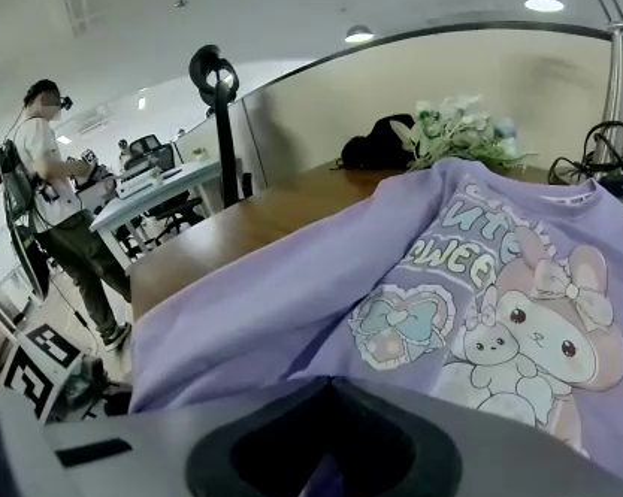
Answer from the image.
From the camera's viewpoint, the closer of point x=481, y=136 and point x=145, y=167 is point x=481, y=136.
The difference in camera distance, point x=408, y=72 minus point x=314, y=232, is 0.175 m.
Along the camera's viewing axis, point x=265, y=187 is 1.118 m out.
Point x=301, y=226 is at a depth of 0.271 m.
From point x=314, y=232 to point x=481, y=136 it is 0.293 m.
